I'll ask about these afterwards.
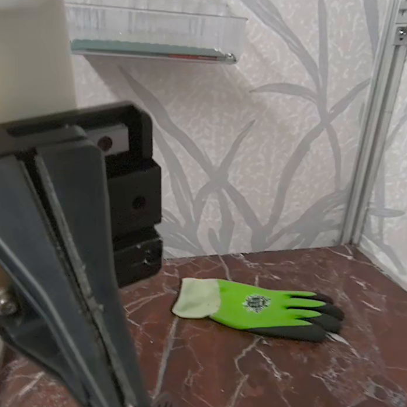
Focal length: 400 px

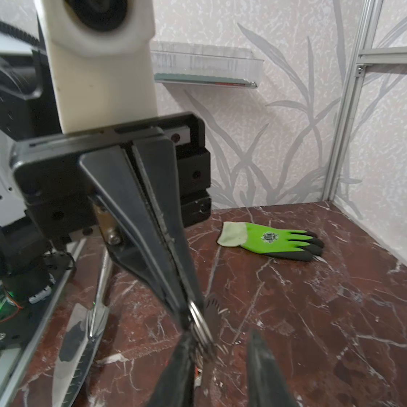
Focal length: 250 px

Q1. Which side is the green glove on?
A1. right

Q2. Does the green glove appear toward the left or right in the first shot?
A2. right

